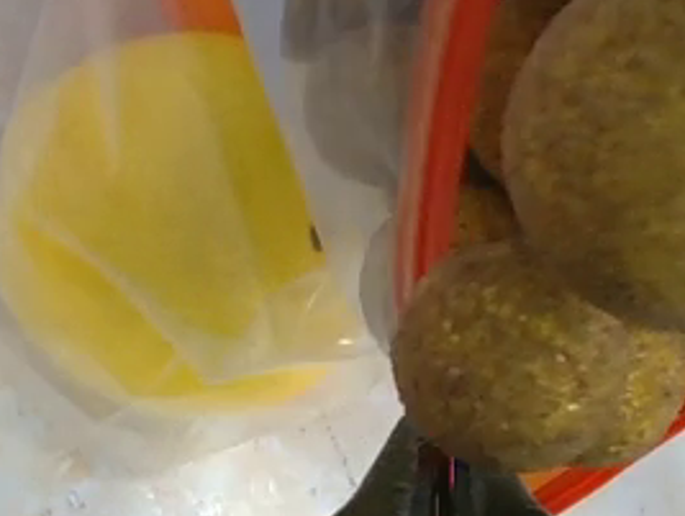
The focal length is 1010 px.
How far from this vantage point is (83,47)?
0.263 metres

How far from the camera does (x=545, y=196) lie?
7.7cm

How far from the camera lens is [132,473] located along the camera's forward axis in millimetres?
241

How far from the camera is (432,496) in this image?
0.111 meters

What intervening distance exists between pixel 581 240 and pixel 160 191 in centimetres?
15.4

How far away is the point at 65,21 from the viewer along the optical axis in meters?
0.264

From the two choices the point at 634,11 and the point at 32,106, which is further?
the point at 32,106

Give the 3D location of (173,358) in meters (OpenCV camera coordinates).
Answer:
(-0.038, 0.023, 0.229)

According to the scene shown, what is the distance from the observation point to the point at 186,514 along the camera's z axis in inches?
9.58

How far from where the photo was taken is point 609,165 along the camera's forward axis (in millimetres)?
71

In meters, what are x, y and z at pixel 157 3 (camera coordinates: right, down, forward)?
(-0.048, -0.066, 0.272)

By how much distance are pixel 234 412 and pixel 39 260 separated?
5.9 cm

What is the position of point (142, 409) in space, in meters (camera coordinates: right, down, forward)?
(-0.046, 0.036, 0.239)

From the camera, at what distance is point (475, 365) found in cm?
9.0

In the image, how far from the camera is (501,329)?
0.292 feet

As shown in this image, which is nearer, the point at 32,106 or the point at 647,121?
the point at 647,121

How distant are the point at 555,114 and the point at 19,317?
7.40 inches

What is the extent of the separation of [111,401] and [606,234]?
188 mm

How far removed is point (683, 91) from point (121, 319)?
0.176 meters
